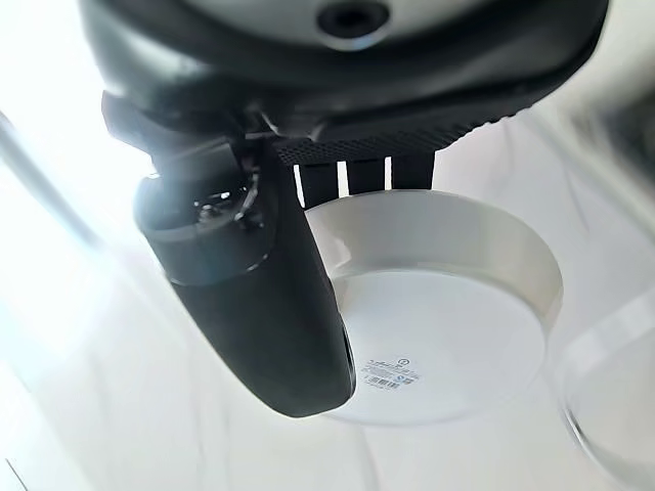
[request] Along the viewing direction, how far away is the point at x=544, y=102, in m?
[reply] 0.427 metres.
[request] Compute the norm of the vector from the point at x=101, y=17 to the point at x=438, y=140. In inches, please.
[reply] 2.6 inches.
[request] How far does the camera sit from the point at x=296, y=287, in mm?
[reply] 69 millimetres.
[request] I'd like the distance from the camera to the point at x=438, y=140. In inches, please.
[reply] 2.9 inches.
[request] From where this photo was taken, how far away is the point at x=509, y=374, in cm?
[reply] 13.1 centimetres.
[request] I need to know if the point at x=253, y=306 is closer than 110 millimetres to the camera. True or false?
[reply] True.
